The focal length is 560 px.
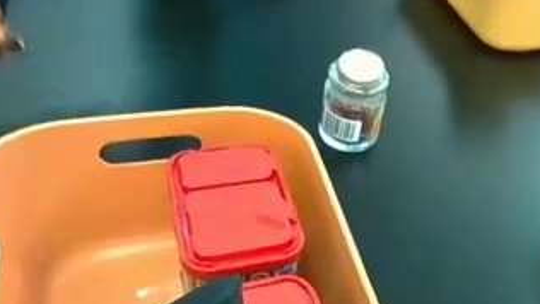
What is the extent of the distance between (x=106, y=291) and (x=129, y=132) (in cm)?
8.2

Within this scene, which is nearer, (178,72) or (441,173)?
(441,173)

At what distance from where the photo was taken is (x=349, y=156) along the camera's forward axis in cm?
37.4

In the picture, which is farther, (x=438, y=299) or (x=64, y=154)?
(x=438, y=299)

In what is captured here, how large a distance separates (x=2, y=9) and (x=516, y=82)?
0.370 m

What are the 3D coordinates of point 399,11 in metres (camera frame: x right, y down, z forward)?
(0.122, -0.132, 0.523)

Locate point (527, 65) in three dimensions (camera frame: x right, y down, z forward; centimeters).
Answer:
(22.7, -7.8, 47.0)

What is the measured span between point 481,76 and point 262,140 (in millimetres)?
259

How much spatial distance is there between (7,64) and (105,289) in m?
0.211

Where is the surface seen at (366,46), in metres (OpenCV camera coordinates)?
(0.083, -0.088, 0.473)

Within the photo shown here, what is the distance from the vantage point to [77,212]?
0.286 meters

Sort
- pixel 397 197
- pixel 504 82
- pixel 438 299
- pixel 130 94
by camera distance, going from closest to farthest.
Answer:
pixel 438 299 < pixel 397 197 < pixel 130 94 < pixel 504 82

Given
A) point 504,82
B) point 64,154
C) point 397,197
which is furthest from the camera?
point 504,82

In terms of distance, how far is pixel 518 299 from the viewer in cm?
29.2

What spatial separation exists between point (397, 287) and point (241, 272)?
123 millimetres

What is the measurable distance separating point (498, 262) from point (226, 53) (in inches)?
10.23

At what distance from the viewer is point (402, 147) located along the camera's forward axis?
15.06 inches

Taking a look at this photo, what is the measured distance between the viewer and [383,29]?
496 millimetres

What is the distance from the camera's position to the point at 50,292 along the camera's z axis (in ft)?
0.924

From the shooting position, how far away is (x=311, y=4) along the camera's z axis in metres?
0.518

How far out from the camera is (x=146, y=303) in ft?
0.929

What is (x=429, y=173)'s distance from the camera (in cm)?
36.5

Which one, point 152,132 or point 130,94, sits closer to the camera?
point 152,132
